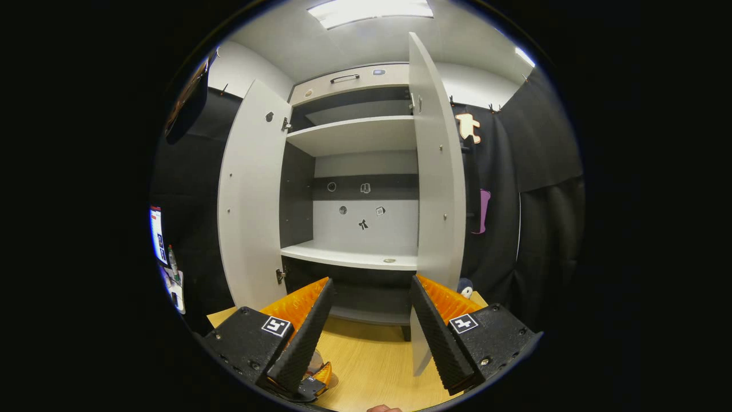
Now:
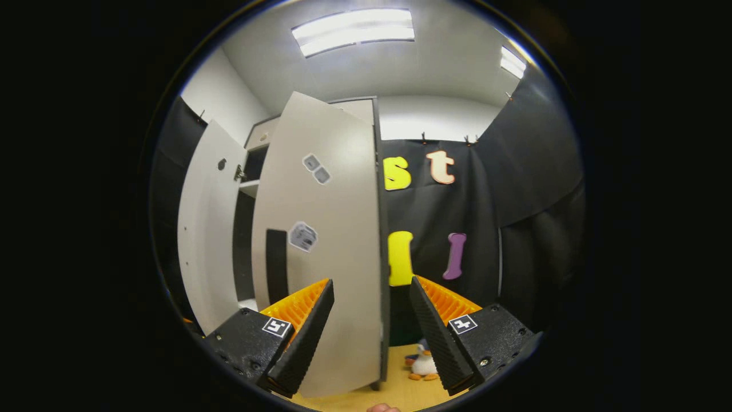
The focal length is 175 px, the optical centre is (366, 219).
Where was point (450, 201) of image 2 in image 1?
[477, 159]
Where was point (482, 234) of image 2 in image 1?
[504, 195]
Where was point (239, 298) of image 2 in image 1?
[282, 246]
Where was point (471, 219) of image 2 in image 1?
[495, 179]
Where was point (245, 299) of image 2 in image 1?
[291, 245]
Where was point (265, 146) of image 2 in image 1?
[310, 102]
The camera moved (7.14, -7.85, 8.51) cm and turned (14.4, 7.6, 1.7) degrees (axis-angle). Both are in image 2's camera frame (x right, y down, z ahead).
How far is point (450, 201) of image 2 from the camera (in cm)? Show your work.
In image 1: (477, 159)
Lens distortion: too large to triangulate
Depth by eye ≈ 80.1 cm
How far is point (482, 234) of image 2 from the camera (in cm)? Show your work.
In image 1: (504, 195)
Lens distortion: too large to triangulate
Depth by eye ≈ 76.4 cm
